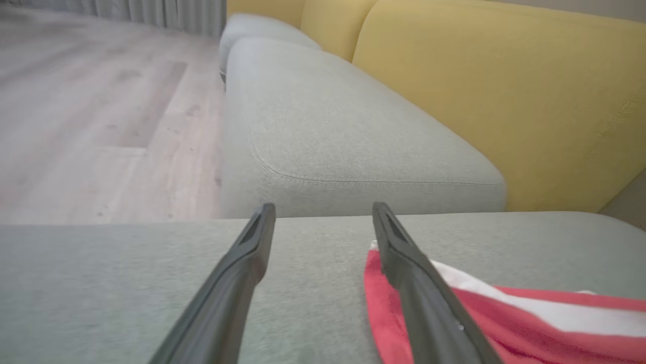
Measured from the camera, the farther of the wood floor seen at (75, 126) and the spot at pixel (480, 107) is the wood floor seen at (75, 126).
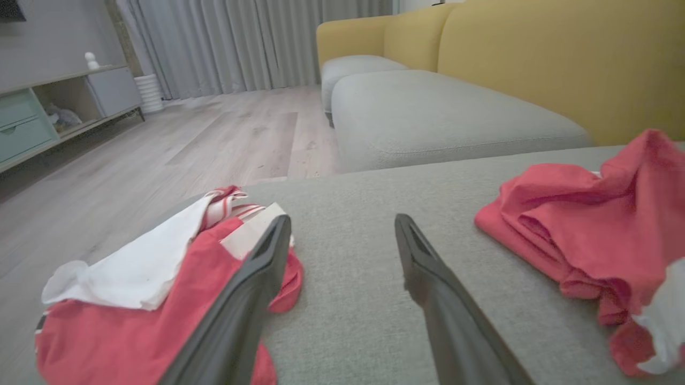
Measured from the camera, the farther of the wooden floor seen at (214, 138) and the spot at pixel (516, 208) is the wooden floor seen at (214, 138).
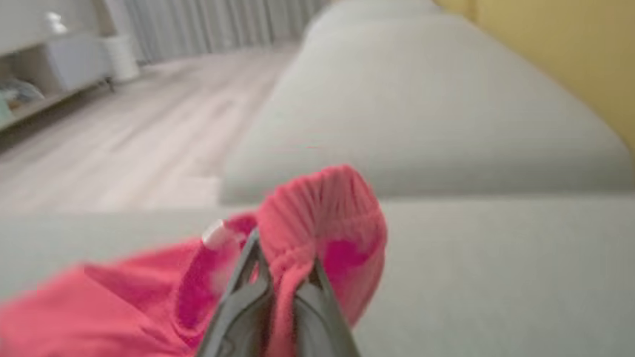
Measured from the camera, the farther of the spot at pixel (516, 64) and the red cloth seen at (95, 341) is the spot at pixel (516, 64).
